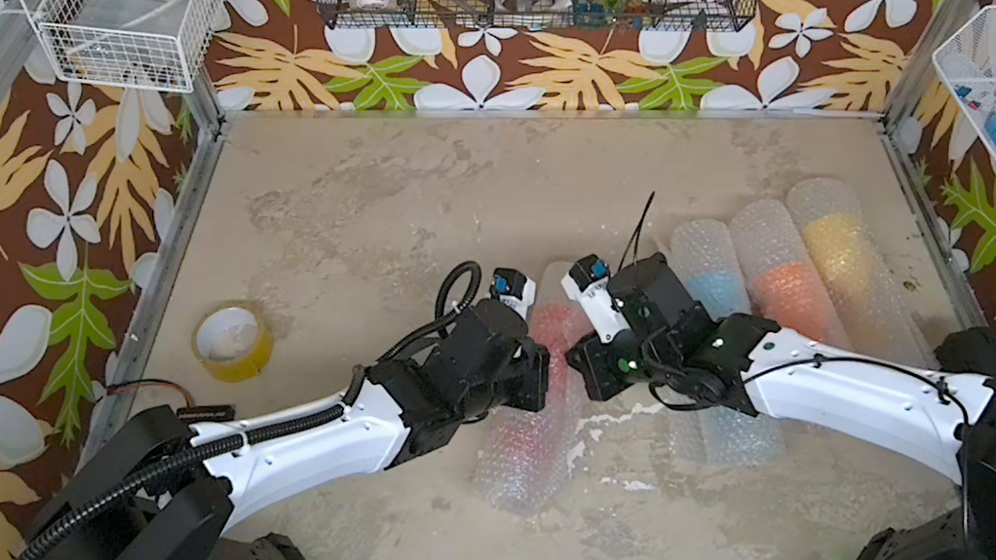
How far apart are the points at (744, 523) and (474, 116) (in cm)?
75.5
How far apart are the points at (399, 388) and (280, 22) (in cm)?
70.8
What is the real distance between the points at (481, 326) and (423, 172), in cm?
54.7
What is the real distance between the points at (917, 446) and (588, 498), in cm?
43.8
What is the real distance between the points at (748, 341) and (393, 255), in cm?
57.8
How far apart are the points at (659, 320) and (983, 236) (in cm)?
66.0
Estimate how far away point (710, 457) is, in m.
0.843
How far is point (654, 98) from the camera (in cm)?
125.3
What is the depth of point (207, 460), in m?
0.458
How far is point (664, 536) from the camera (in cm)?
81.7
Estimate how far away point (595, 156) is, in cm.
117.3
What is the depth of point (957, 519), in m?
0.548
